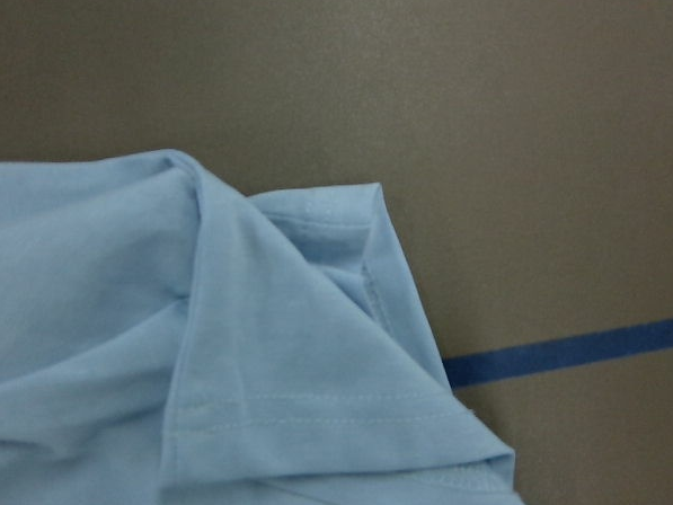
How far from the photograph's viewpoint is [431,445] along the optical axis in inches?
6.03

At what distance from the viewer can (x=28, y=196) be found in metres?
0.152

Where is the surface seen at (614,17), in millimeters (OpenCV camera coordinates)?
(101, -86, 188)

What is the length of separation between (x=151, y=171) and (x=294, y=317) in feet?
0.194

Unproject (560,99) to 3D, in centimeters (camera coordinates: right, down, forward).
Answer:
(7.9, -5.4, 18.2)

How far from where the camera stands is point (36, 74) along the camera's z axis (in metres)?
0.161

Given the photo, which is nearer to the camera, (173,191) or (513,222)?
(173,191)

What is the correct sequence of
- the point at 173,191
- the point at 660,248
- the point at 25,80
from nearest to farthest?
the point at 173,191 → the point at 25,80 → the point at 660,248

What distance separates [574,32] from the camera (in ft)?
0.608

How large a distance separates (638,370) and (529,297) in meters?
0.046

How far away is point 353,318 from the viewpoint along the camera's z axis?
0.506 ft

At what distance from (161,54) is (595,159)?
15.0 cm

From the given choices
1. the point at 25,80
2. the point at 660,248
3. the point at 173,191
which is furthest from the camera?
the point at 660,248

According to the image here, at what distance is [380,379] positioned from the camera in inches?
6.06

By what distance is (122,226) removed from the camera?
13.2 cm

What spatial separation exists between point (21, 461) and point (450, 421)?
4.71 inches

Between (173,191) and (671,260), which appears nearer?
(173,191)

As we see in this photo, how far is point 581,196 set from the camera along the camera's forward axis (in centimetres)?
17.9

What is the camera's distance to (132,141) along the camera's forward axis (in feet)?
0.534

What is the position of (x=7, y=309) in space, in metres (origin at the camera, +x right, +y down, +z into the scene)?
(-0.081, 0.014, 0.129)

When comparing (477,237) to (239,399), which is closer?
(239,399)

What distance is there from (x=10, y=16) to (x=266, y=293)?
0.388 ft
